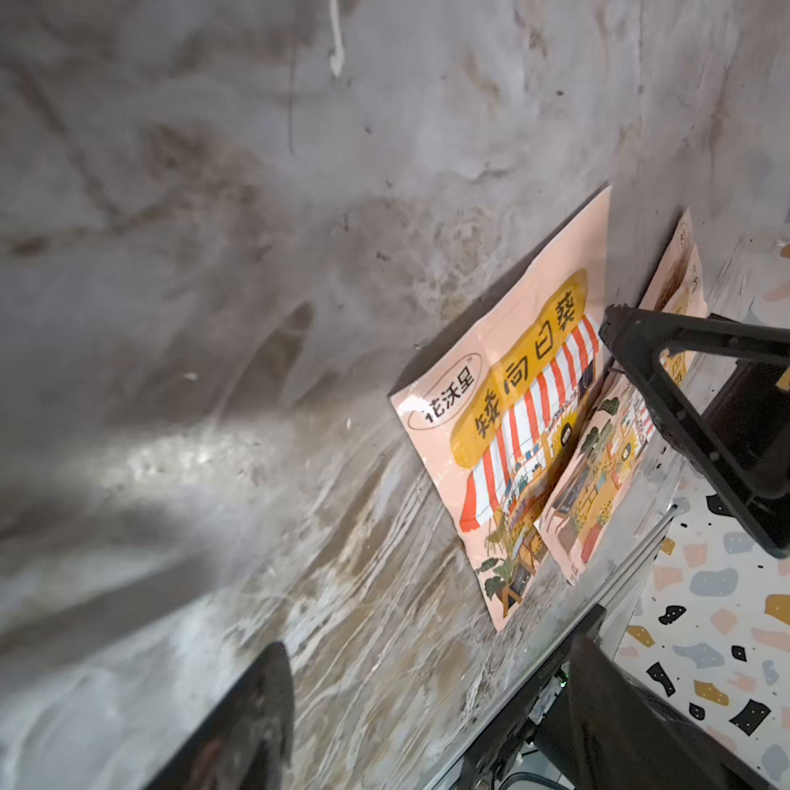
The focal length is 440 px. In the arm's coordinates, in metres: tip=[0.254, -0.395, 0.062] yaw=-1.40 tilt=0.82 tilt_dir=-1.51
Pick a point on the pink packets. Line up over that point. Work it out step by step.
Pink packets: pixel (522, 423)
Spot straight below the gripper: (319, 548)
Error right in the image ≈ 0.093 m
Error up in the image ≈ -0.005 m (as if seen from straight overhead; perspective puts the point's pixel above the landing spot)
Image right, in the arm's axes = (cos(yaw), sin(yaw)) = (cos(-1.40), sin(-1.40)) = (0.170, -0.985)
Image up, in the arm's axes = (-sin(yaw), cos(yaw)) = (0.985, 0.170)
Move = error right × image right + error up × image up = 0.093 × (0.170, -0.985) + (-0.005) × (0.985, 0.170) = (0.011, -0.092) m
Goal = tip + move = (0.254, -0.395) + (0.011, -0.092) = (0.265, -0.487) m
Distance to move = √(0.011² + (-0.092)²) = 0.093 m
Lined up before the move (within 0.02 m)? 0.093 ≥ 0.02, so no
